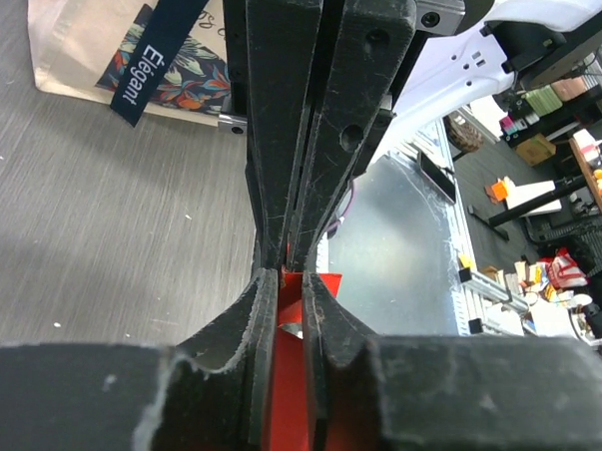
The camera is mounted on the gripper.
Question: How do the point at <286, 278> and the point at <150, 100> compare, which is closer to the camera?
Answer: The point at <286, 278>.

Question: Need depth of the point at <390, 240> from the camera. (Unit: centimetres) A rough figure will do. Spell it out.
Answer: Seventy-four centimetres.

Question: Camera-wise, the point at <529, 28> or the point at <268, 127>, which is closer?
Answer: The point at <268, 127>.

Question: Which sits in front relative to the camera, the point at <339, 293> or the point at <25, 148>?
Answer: The point at <25, 148>.

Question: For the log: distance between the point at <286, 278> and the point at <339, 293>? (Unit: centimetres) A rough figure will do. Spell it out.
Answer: Forty-five centimetres.

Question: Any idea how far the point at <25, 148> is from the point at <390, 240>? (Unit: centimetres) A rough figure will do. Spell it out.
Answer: Fifty-eight centimetres.

